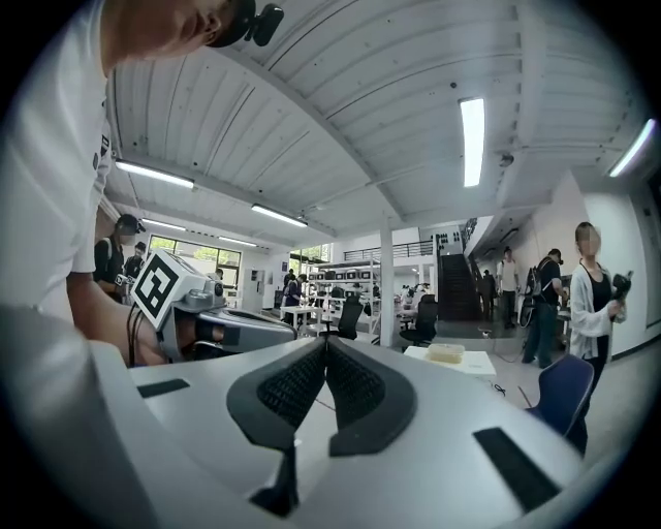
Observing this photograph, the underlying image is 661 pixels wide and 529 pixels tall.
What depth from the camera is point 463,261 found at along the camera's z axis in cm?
573.1

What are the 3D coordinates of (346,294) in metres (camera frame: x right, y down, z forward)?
(0.359, 0.755, 3.520)

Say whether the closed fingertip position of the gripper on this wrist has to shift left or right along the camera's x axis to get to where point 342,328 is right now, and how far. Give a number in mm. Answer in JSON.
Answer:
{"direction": "right", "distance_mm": 219}

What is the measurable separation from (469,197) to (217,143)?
421.5 cm

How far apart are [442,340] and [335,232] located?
371.9cm

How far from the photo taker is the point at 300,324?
13.834 feet

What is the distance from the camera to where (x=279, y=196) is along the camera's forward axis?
9.233 ft

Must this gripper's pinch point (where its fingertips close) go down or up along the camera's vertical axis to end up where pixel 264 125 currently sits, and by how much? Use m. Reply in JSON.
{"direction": "up", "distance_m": 1.555}

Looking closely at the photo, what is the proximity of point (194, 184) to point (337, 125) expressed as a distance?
7.397 ft

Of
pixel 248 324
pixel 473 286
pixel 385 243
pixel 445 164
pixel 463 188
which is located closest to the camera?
pixel 248 324

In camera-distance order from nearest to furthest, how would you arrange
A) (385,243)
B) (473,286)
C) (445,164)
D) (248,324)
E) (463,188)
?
(248,324)
(445,164)
(463,188)
(385,243)
(473,286)

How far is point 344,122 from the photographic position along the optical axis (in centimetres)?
132.4

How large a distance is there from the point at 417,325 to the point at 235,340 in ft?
10.83

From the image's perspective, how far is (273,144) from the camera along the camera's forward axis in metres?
1.60

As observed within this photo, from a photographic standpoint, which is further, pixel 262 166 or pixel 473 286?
pixel 473 286

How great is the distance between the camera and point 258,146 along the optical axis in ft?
5.26

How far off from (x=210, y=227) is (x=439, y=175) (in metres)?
5.30

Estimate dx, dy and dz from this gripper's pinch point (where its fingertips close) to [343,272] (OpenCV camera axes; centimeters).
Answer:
(30.8, 19.3, 360.4)

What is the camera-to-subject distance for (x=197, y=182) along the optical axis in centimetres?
186.2

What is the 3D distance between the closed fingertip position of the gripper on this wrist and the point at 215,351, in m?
0.14

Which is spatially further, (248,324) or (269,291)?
(269,291)

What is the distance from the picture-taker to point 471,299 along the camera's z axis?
4404 millimetres

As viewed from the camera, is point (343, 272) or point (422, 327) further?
point (343, 272)

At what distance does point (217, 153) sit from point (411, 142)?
8.186 ft

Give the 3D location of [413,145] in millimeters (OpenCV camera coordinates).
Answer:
(1004, -1417, 1508)

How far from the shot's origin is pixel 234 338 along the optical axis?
140 millimetres

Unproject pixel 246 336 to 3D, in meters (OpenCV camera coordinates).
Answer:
(-0.089, 0.078, 0.145)
